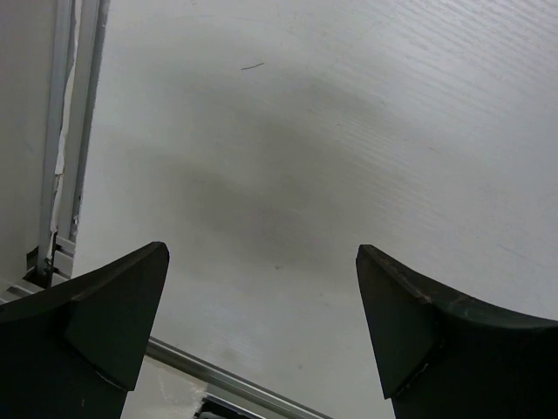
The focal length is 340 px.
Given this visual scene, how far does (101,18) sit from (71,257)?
0.205m

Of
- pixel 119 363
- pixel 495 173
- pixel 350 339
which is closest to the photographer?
pixel 119 363

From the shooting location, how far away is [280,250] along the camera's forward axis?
0.800 feet

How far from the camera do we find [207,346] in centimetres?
30.7

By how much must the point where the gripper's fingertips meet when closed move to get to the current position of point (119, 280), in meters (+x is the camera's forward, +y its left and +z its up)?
(-0.043, 0.042, -0.004)

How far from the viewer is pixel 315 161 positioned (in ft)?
0.686

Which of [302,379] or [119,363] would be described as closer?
[119,363]

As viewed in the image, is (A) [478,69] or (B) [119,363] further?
(A) [478,69]

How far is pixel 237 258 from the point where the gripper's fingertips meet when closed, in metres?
0.109

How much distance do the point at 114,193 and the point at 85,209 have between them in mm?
32

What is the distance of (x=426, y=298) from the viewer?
0.085m

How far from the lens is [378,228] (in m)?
0.221

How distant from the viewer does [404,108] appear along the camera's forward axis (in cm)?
18.6

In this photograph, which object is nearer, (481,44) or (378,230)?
(481,44)

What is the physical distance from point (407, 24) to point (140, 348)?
0.188 m

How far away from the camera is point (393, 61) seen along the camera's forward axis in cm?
17.6

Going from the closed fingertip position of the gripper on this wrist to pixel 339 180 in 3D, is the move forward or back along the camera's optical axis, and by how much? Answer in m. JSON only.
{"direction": "forward", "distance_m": 0.062}

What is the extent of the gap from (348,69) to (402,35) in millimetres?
30

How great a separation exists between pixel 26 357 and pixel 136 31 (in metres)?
0.186

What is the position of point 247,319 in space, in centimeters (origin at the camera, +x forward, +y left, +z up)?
(28.2, 2.1, -8.7)

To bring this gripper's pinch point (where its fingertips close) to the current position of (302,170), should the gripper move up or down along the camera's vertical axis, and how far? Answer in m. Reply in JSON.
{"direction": "up", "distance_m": 0.043}

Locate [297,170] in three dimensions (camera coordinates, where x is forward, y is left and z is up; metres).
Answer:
(0.214, -0.016, 0.026)

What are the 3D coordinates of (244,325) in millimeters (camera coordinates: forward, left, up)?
(286, 23, -94)

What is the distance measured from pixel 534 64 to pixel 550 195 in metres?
0.074

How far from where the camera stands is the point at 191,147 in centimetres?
22.1

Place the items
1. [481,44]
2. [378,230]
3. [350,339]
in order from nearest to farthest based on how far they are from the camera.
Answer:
[481,44] < [378,230] < [350,339]

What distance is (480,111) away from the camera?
179 mm
